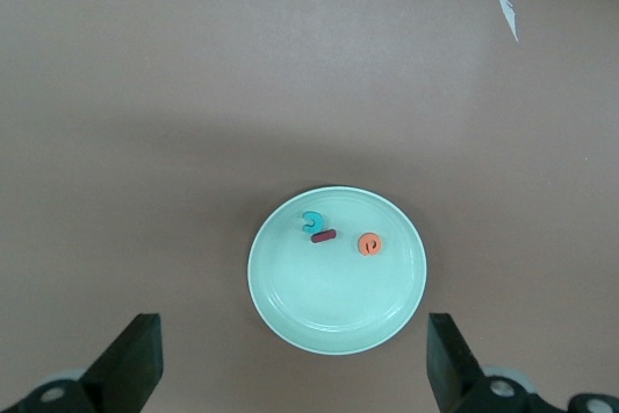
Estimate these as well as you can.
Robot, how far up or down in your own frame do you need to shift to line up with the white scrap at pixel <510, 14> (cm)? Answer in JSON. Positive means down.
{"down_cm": -18.3}
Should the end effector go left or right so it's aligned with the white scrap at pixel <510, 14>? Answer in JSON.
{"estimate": "right"}
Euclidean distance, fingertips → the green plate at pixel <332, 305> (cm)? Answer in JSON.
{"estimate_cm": 37.9}
